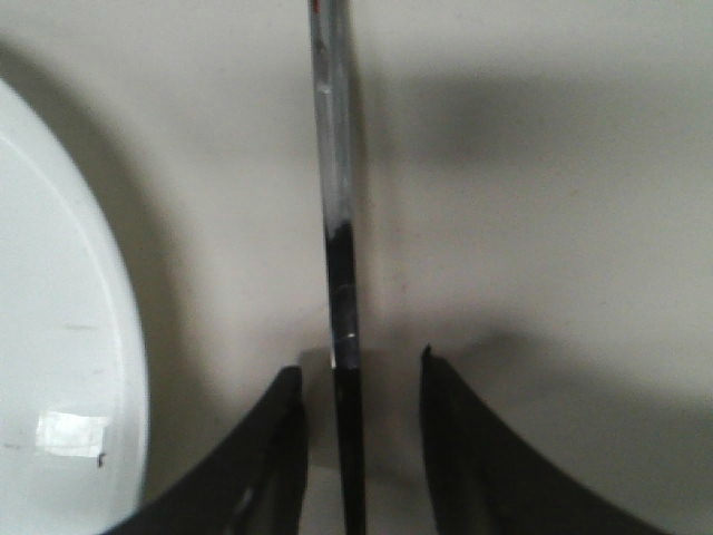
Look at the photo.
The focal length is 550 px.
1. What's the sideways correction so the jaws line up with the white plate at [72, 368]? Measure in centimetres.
6.7 to the left
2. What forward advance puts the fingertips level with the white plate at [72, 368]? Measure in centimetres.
1.2
